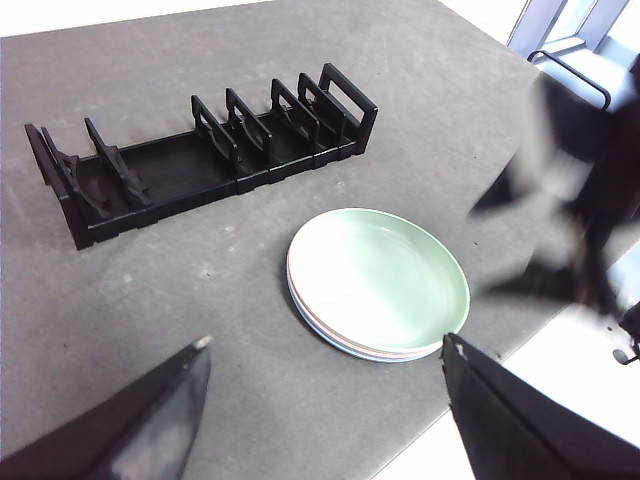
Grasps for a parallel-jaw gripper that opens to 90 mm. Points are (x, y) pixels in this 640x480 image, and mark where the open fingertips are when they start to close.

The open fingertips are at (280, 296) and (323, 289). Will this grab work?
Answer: Yes

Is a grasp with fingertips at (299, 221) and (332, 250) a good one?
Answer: Yes

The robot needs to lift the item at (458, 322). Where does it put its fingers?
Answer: [[301, 340], [353, 306]]

